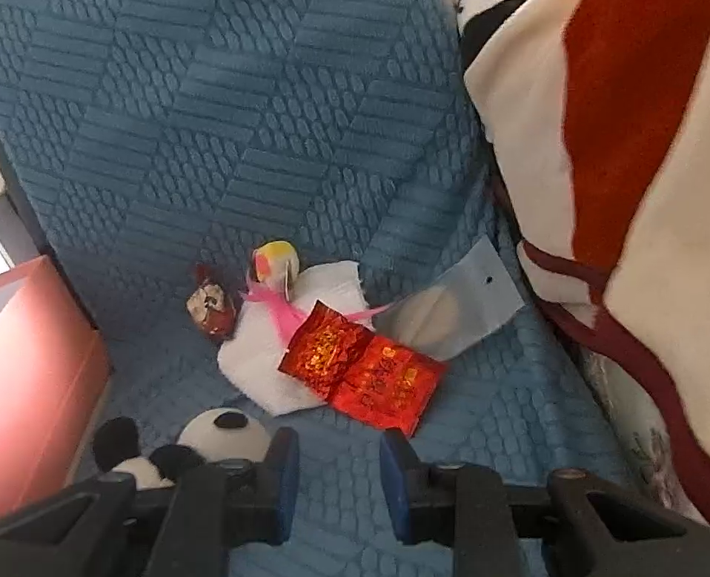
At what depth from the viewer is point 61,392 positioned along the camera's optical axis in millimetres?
379

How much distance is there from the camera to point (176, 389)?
1.327ft

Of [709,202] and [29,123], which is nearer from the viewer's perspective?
[709,202]

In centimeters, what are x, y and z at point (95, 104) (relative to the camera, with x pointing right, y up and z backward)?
(-18.7, 13.6, -35.1)

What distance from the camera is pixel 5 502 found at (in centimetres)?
28.7

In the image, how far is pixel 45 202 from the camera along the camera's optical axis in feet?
1.255

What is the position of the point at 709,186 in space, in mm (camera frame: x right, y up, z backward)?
(107, 32, -138)

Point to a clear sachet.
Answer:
(453, 311)

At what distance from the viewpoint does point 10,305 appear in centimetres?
34.7

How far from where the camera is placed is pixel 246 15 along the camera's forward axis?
0.329 metres

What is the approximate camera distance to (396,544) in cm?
25.2

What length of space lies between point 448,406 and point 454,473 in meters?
0.232

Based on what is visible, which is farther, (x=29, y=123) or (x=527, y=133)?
(x=29, y=123)

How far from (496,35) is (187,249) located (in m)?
0.271

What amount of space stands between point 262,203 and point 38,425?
23.6cm

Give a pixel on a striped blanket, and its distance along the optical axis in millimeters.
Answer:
(697,147), 144 millimeters

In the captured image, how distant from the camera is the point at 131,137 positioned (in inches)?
14.31

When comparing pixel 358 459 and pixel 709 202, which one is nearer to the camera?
pixel 709 202

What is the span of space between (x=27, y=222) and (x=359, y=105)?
29.5 cm
